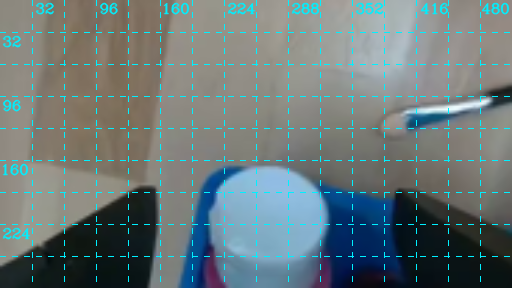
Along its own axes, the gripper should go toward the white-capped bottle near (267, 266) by 0.003 meters left and 0.011 meters down.
